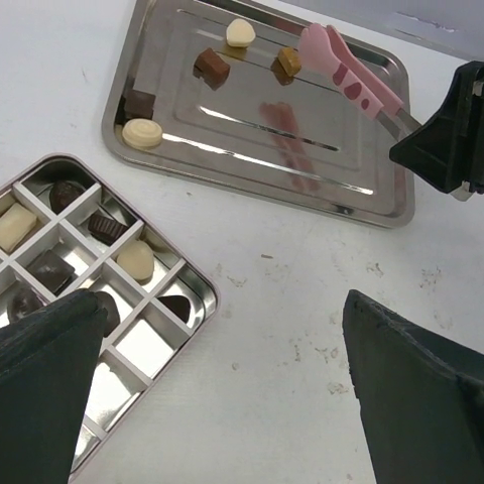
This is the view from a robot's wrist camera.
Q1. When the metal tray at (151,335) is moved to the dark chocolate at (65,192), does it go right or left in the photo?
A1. left

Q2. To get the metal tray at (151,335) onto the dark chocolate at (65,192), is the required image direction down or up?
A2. up

